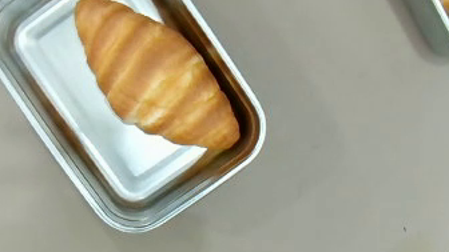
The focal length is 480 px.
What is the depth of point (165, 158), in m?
0.363
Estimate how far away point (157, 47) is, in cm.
30.9
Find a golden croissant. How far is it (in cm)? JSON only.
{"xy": [153, 75], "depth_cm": 31.0}
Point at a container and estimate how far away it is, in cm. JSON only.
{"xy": [136, 179], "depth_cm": 36.5}
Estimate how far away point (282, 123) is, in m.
0.366
